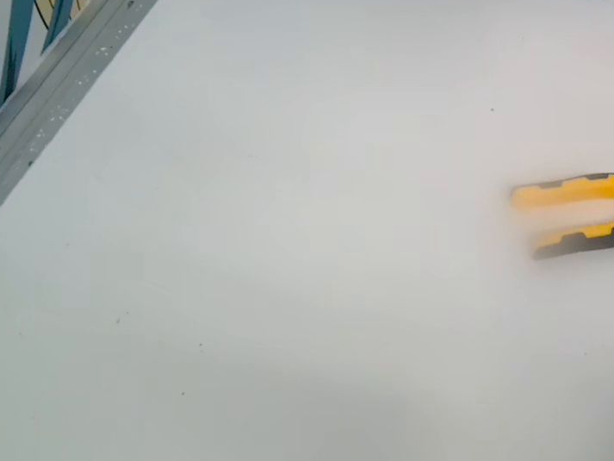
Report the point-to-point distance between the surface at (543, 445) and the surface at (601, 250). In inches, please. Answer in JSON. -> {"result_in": 5.3}
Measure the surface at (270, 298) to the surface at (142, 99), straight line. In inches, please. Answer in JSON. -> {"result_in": 6.7}
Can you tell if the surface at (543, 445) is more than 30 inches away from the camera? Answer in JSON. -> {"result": false}
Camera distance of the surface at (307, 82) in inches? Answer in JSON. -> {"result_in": 17.3}
